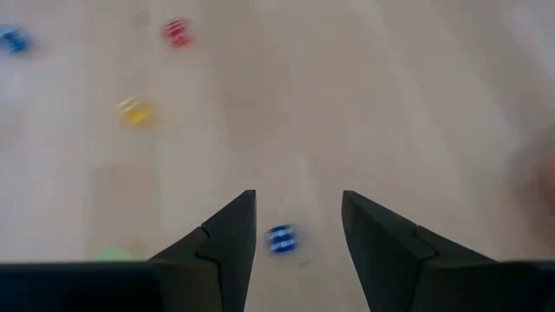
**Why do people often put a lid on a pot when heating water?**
A lid traps heat, so the water boils sooner.

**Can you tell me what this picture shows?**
A black two-fingered gripper is over a pale surface with a few small, blurry coloured objects scattered on it.

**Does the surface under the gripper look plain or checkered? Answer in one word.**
Plain

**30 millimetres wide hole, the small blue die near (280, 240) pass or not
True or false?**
true

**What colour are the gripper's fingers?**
The gripper's fingers are black.

